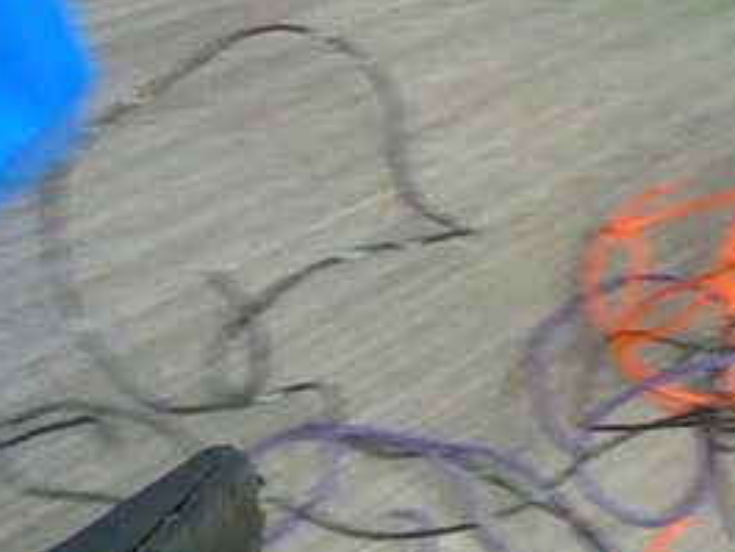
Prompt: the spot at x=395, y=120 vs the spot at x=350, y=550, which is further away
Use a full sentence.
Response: For the spot at x=395, y=120 versus the spot at x=350, y=550, the deeper object is the spot at x=395, y=120.

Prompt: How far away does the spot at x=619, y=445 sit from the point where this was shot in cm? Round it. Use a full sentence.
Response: Along the camera's viewing axis, the spot at x=619, y=445 is 30 cm out.

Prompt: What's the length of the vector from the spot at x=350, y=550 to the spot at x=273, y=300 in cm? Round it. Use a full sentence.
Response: As the crow flies, the spot at x=350, y=550 to the spot at x=273, y=300 is 6 cm.

